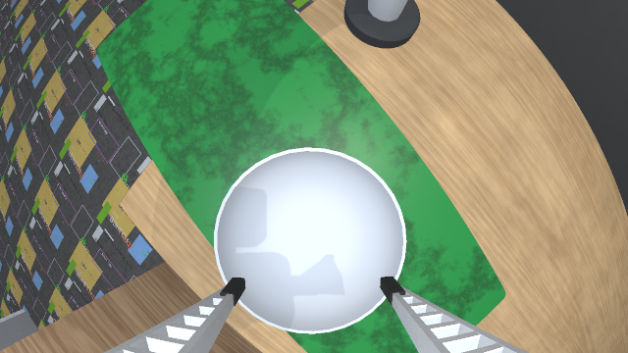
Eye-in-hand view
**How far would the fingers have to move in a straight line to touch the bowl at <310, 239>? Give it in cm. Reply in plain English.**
The separation between the fingertips and the bowl at <310, 239> measures 13.9 cm.

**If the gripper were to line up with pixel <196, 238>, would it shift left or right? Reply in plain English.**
The lateral correction needed for pixel <196, 238> is to the left.

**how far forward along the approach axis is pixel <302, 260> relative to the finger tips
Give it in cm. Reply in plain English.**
Only counting the approach direction, pixel <302, 260> is forward of the fingertip plane by 13.9 cm.

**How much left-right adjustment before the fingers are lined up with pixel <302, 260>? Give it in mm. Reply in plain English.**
Laterally, pixel <302, 260> lies away from the gripper tips by 10 mm left.

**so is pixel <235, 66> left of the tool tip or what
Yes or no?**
yes

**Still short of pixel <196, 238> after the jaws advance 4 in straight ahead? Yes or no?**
yes

